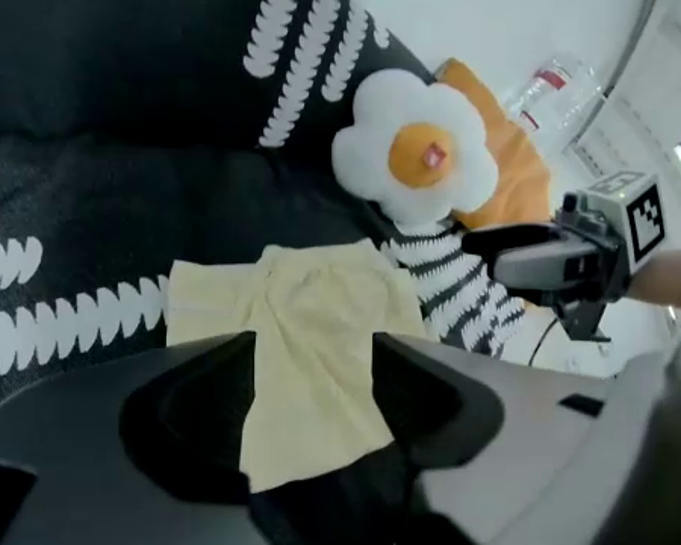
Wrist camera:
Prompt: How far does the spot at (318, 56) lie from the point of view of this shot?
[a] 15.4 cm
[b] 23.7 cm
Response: [b] 23.7 cm

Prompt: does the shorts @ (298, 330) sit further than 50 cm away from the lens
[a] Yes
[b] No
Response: [b] No

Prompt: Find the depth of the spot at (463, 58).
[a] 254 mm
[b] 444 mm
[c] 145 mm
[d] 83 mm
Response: [b] 444 mm

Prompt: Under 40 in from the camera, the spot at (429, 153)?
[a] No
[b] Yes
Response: [b] Yes

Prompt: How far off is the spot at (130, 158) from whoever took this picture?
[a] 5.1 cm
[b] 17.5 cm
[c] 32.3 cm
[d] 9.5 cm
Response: [b] 17.5 cm

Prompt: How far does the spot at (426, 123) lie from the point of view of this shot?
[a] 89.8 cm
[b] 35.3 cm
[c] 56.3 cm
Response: [b] 35.3 cm

